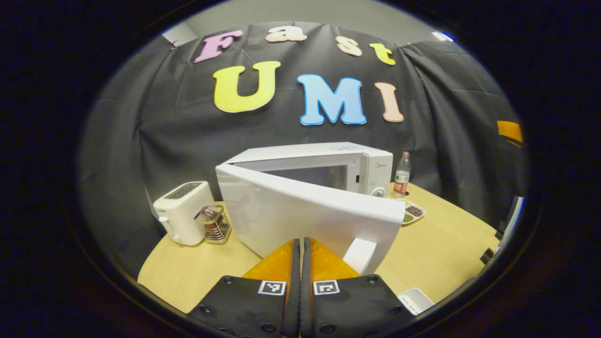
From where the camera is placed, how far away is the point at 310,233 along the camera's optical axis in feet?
0.516

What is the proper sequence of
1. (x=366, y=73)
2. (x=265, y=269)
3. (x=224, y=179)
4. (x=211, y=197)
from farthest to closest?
(x=366, y=73) → (x=211, y=197) → (x=224, y=179) → (x=265, y=269)

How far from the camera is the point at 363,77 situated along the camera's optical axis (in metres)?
0.664

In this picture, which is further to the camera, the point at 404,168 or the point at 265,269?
the point at 404,168

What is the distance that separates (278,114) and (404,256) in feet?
2.531

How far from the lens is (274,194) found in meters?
0.174

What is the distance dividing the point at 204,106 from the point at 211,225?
1.963 feet

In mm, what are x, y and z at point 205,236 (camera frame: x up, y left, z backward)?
(-235, 308, -367)

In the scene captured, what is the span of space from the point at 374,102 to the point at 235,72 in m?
0.788

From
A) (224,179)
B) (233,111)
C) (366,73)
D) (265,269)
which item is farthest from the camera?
(366,73)

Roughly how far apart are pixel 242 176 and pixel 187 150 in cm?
60.0

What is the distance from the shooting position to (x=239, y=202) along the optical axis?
252mm

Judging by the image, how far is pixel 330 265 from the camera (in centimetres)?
9.0

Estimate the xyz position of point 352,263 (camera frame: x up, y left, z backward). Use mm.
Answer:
(-84, -41, -96)

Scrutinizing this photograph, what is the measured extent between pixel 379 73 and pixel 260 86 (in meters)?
0.755

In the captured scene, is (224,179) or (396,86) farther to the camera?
(396,86)

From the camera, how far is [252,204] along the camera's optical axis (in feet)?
0.722

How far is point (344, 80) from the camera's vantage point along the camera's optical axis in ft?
2.138

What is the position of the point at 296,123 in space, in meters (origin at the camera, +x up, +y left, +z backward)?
(0.262, 0.022, -0.673)

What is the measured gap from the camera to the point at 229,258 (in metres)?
0.314

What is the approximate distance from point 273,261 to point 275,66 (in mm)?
839

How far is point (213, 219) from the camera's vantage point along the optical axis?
357 mm

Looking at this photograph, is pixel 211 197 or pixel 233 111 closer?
pixel 211 197
